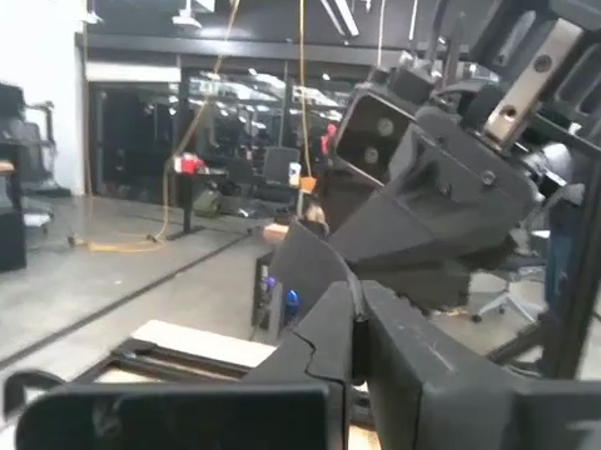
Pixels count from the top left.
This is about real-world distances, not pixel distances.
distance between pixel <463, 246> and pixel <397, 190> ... 0.033m
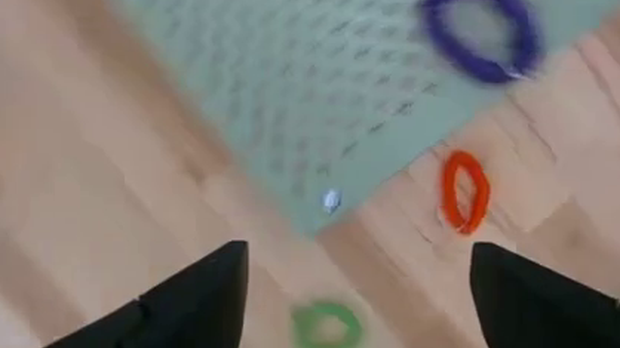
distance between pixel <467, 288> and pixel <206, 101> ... 0.256m
